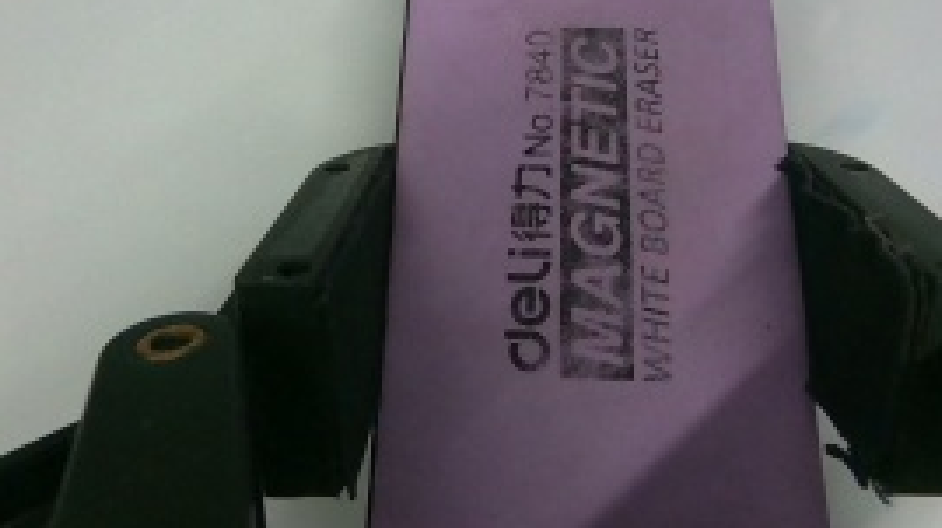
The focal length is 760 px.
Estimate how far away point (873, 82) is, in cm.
13.1
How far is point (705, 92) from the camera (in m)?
0.091
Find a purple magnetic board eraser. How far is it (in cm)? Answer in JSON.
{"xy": [600, 470], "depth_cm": 7.8}
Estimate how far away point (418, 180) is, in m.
0.089
